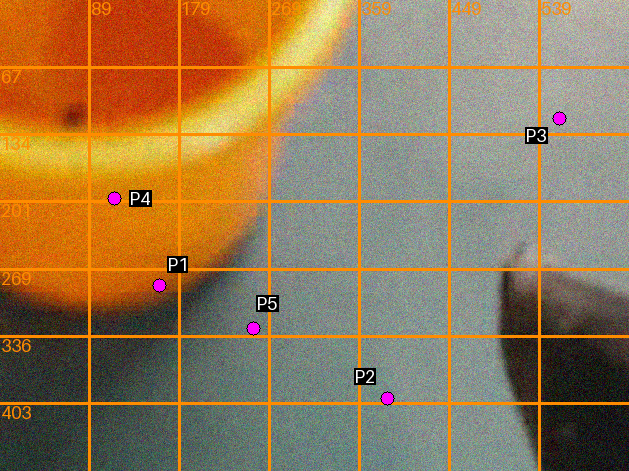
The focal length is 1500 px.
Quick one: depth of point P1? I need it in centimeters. Approximately 20.8 centimeters.
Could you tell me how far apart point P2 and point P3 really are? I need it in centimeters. Straight line: 5.2 centimeters.
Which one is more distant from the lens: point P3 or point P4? point P3
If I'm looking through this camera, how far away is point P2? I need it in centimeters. That's 21.3 centimeters.
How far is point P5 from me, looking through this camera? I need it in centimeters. Approximately 21.5 centimeters.
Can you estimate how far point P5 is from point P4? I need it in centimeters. Around 5.4 centimeters.
